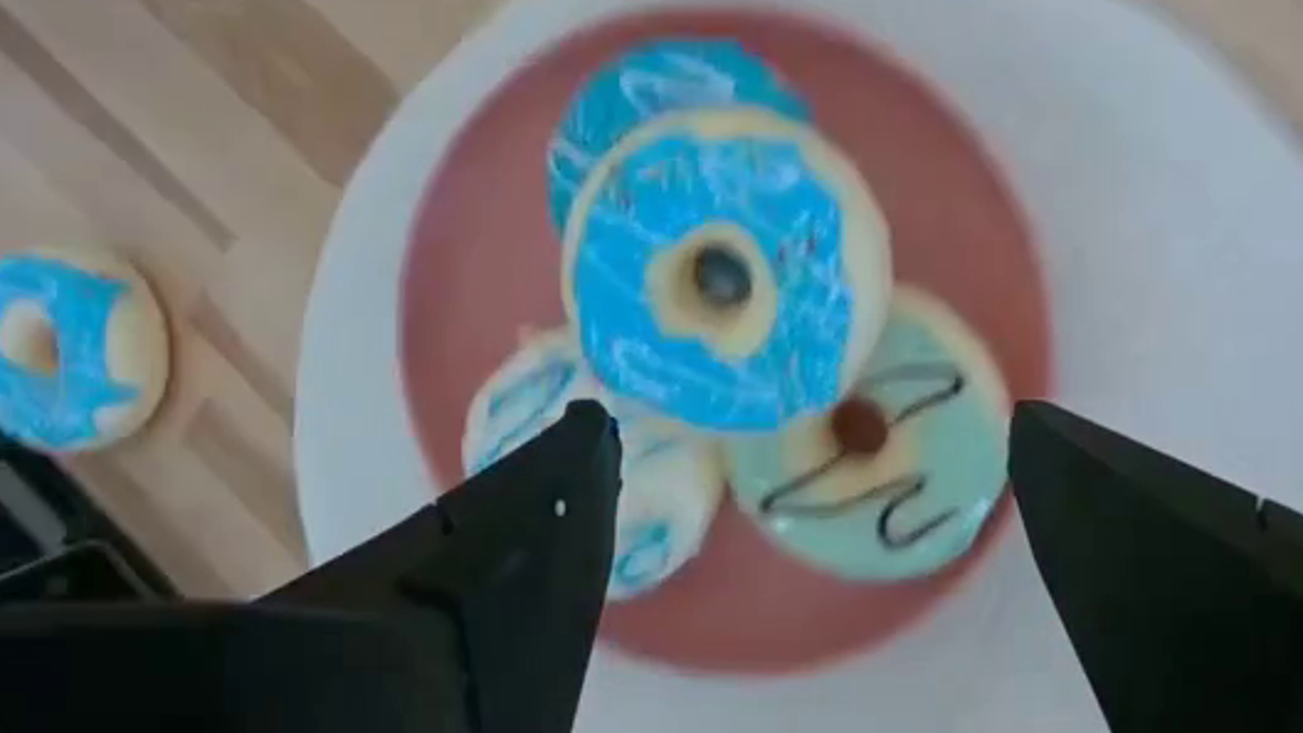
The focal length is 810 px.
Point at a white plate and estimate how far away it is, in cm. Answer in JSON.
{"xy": [1222, 314], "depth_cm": 22.3}
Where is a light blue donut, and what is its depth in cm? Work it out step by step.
Pixel: (674, 75)
Endpoints: (550, 159), (764, 64)
Apparent size = √((764 - 550)² + (159 - 64)²) = 234 px
True size ≈ 6.8 cm
Depth = focal length · true size / apparent size = 810 · 6.8 / 234 = 23.5 cm
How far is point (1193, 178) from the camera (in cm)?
22.1
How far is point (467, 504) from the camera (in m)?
0.075
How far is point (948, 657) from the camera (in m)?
0.254
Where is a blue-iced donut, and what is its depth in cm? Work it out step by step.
Pixel: (724, 188)
Endpoints: (563, 271), (889, 271)
Apparent size = 889 - 563 = 326 px
True size ≈ 7.9 cm
Depth = focal length · true size / apparent size = 810 · 7.9 / 326 = 19.6 cm
